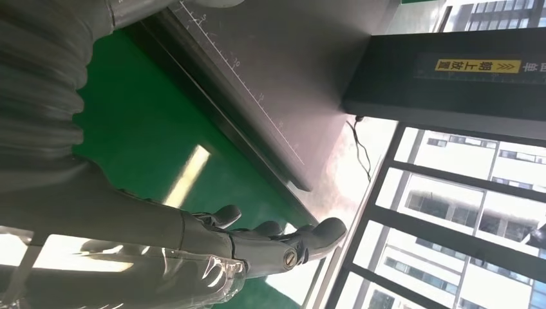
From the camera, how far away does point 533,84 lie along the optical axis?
236 millimetres

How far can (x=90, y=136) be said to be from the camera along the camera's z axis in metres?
0.210

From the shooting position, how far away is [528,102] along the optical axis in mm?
234

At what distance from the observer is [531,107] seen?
232 millimetres

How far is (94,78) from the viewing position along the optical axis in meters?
0.203
